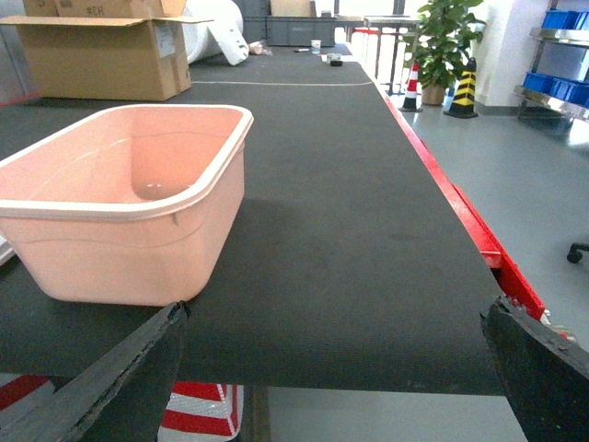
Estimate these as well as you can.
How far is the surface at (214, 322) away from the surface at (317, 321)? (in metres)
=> 0.113
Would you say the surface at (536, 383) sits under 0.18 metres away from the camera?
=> yes
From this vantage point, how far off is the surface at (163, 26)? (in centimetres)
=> 124.7
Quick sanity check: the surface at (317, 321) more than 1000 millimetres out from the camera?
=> no
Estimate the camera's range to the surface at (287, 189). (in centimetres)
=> 69.1
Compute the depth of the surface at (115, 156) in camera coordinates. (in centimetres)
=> 57.8
